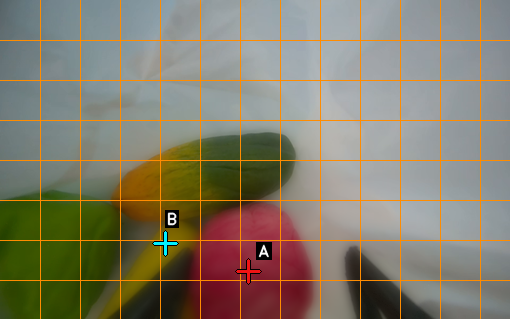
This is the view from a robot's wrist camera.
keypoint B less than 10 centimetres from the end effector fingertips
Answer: Yes
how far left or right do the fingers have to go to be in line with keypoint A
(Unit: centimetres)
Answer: Probably 0.8 centimetres to the left.
